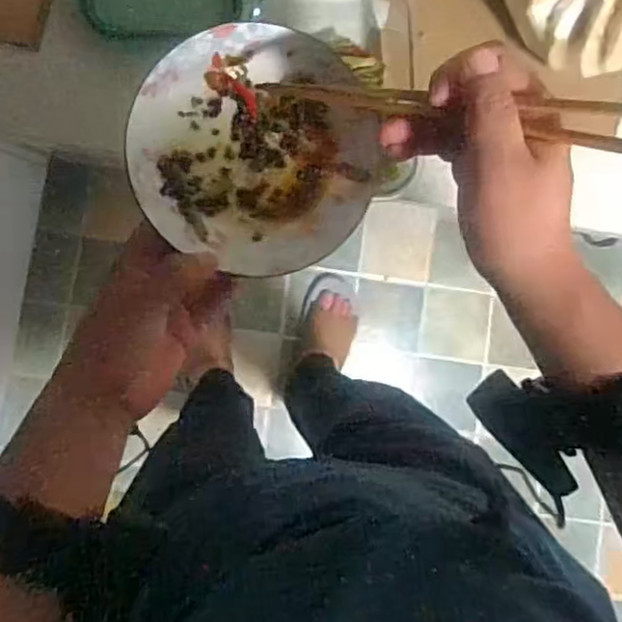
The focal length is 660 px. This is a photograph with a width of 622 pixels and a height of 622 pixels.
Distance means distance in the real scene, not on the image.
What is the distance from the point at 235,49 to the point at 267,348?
40.96 inches

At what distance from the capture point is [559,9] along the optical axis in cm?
54.0

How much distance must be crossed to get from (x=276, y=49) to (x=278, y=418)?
3.645 ft

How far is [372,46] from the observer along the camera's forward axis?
23.67 inches

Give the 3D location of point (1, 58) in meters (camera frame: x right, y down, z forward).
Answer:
(-0.318, -0.259, 0.613)

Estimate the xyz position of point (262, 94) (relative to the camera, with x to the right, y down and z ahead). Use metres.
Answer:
(-0.037, -0.164, 0.466)

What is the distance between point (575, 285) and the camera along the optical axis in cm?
36.3

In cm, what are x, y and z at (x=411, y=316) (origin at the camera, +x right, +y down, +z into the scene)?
(20.2, -0.8, 144.8)

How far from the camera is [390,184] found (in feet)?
1.879

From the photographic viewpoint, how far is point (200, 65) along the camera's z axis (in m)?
0.439

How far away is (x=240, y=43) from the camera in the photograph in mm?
443

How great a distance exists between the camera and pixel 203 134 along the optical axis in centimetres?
46.2

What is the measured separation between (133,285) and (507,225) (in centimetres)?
24.2

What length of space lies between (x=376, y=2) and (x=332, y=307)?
3.001ft

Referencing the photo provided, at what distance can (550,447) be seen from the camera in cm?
42.1

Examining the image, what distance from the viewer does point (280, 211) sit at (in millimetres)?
483
